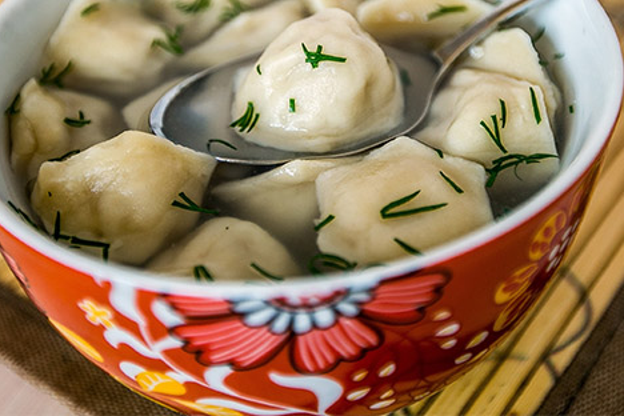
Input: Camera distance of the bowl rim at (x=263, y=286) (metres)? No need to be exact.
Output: 0.21 metres.
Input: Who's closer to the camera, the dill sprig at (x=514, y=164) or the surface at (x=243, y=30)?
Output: The dill sprig at (x=514, y=164).
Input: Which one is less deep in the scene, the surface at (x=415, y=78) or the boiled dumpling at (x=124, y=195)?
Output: The boiled dumpling at (x=124, y=195).
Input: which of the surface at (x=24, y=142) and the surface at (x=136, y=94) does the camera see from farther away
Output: The surface at (x=136, y=94).
